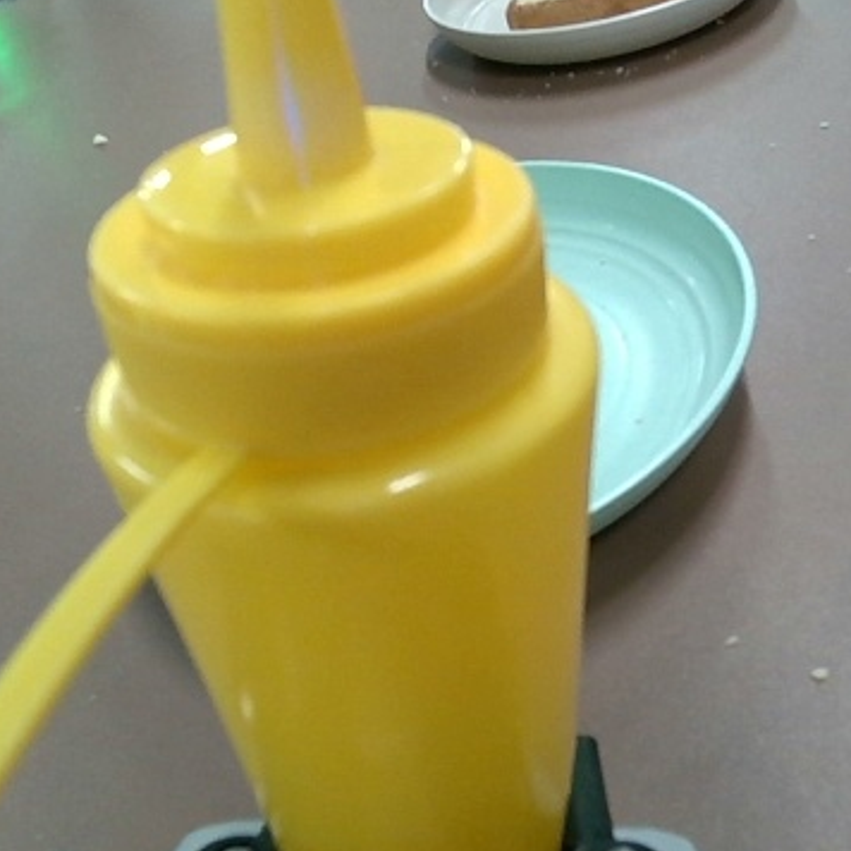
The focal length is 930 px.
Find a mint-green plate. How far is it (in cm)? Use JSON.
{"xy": [660, 271], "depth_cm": 30.3}
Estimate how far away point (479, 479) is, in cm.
7.8
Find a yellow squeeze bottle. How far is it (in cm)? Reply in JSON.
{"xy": [326, 295], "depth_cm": 7.1}
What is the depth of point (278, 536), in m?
0.08
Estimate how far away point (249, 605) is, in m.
0.08
